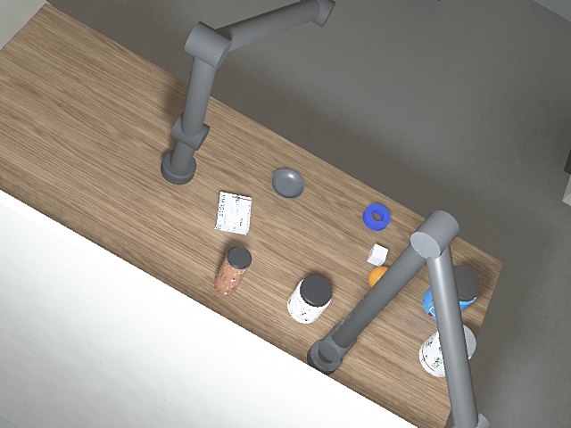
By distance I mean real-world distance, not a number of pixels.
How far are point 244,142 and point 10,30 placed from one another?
0.89m

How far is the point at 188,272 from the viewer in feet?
6.22

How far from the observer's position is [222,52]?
151.6 centimetres

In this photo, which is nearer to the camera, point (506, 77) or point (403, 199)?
point (403, 199)

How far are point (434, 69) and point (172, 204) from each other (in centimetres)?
193.3

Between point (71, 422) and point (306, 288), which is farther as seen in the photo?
point (71, 422)

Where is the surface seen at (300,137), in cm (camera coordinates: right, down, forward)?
(5.4, -28.0, 322.9)

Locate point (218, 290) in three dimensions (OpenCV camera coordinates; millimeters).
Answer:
(-145, 164, 1886)

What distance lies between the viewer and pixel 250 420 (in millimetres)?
1715

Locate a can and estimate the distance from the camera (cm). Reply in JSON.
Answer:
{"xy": [232, 270], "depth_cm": 179.7}

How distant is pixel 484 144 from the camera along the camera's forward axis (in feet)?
11.39

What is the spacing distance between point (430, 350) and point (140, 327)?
0.65 m

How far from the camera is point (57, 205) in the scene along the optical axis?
6.194ft

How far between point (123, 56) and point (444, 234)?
1.07m

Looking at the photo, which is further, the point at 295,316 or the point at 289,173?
the point at 289,173

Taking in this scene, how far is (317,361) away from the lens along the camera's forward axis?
1.84 m

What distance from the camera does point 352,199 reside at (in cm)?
211.8

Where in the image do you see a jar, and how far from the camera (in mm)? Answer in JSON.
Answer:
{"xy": [310, 299], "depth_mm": 1836}

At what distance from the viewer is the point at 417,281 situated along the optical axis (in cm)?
205.3
